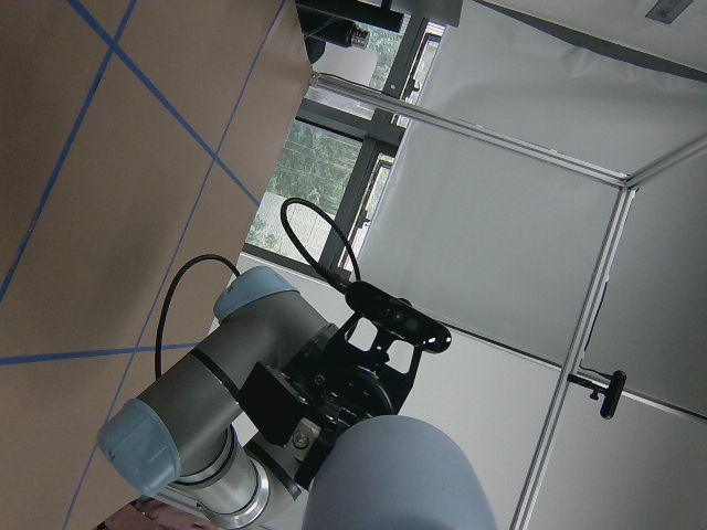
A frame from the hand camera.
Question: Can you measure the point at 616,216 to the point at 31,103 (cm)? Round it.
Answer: approx 131 centimetres

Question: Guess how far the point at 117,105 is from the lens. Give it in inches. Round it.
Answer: That's 26 inches.

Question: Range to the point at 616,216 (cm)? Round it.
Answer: The camera is 134 centimetres from the point at 616,216.

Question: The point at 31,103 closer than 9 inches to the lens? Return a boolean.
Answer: False

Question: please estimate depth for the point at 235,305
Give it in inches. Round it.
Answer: Around 19 inches.

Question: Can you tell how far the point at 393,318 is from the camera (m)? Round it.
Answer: Maybe 0.38 metres.

